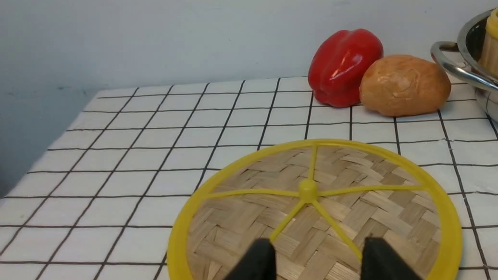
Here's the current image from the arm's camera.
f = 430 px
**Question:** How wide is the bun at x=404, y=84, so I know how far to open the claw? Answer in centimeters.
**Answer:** It measures about 6.1 cm.

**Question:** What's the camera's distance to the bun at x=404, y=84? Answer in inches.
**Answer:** Approximately 16.5 in.

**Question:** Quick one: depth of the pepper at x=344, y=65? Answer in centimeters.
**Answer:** Its depth is about 45.2 cm.

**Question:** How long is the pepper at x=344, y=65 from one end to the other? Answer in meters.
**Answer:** 0.091 m, roughly.

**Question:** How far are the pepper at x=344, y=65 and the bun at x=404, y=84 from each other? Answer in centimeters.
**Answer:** My estimate is 6.9 cm.

